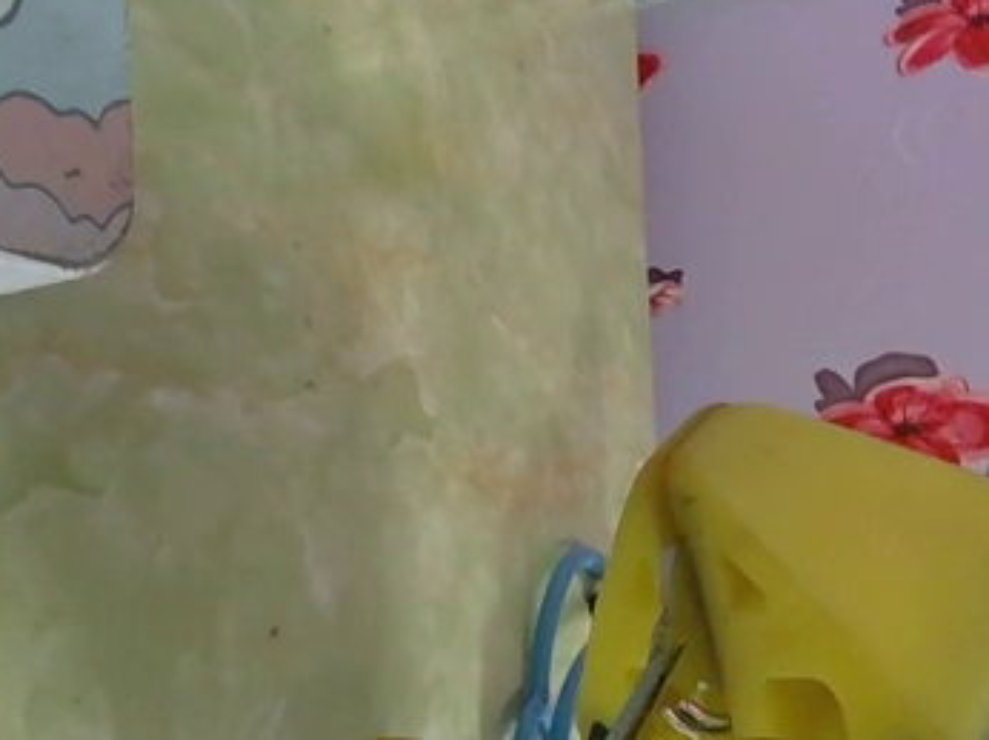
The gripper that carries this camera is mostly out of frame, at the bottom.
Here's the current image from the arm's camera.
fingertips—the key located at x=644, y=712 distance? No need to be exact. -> 2 centimeters.
